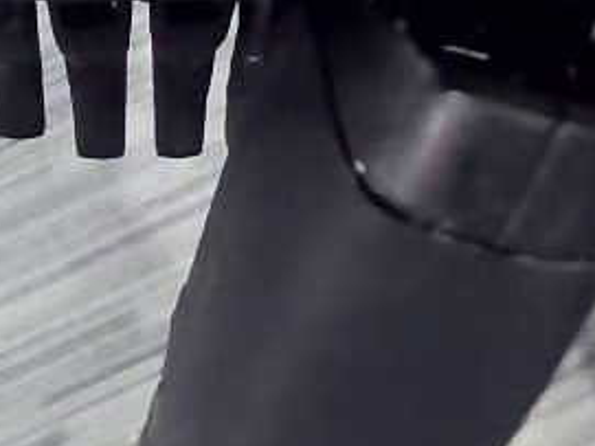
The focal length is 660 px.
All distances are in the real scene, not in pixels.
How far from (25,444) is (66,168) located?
0.881 feet

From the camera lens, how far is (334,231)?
67mm

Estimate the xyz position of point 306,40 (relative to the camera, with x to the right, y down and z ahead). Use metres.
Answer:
(0.001, -0.018, 0.066)

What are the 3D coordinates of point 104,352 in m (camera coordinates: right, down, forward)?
(-0.182, 0.122, 0.608)

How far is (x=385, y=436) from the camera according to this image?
0.079 metres

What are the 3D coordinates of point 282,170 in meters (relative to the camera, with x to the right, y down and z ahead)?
(-0.002, -0.006, 0.071)

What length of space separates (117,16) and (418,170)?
0.206ft

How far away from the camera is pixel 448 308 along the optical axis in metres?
0.067

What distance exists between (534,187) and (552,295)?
13 millimetres

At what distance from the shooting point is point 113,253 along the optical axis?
0.628 metres

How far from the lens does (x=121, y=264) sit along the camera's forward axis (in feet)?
2.054

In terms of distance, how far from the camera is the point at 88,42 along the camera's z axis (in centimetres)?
10.7

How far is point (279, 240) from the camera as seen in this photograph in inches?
2.85

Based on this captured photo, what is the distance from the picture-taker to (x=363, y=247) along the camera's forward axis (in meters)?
0.066

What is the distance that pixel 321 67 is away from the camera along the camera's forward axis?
65 mm

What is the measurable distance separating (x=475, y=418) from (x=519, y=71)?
3.8cm

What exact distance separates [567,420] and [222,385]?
0.578m
